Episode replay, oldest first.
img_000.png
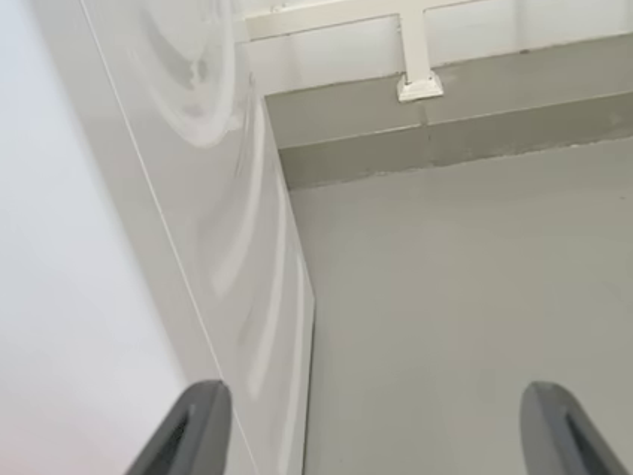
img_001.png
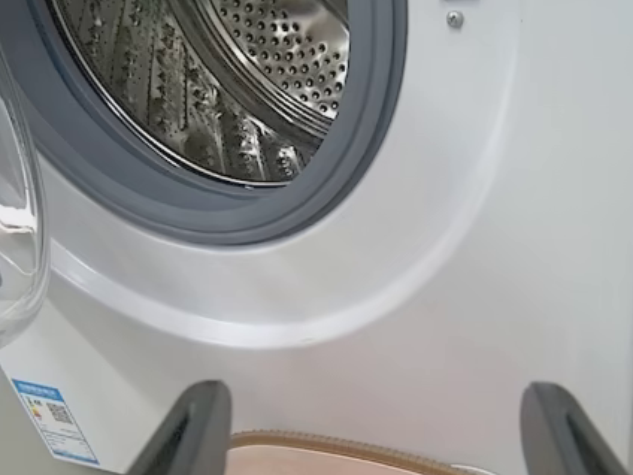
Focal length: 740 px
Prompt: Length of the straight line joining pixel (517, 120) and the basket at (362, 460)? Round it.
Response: The direct distance between pixel (517, 120) and the basket at (362, 460) works out to 28 centimetres.

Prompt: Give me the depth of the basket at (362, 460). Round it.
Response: The z-distance from the camera to the basket at (362, 460) is 53 centimetres.

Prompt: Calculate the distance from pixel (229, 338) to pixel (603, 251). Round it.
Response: Pixel (229, 338) and pixel (603, 251) sit about 28 centimetres from each other.

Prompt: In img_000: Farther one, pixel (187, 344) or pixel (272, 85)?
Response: Between pixel (187, 344) and pixel (272, 85), the object deeper in the scene is pixel (272, 85).

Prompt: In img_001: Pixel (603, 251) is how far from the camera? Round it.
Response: The distance between the lens and pixel (603, 251) is 37 centimetres.

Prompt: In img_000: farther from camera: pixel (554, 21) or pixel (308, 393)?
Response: Of pixel (554, 21) and pixel (308, 393), the one sitting further away is pixel (554, 21).

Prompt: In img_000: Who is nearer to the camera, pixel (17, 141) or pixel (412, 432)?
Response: Of the two, pixel (17, 141) and pixel (412, 432), the one nearest the camera is pixel (17, 141).

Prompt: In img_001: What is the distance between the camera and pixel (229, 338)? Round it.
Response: Pixel (229, 338) is at a depth of 54 centimetres.

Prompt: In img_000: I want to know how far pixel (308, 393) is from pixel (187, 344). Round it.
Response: In the real scene, pixel (308, 393) and pixel (187, 344) are separated by 34 centimetres, point to point.

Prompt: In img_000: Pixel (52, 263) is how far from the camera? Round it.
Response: Measured from the camera, pixel (52, 263) is 35 centimetres away.

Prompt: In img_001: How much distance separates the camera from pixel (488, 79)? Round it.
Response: The z-distance from the camera to pixel (488, 79) is 37 centimetres.

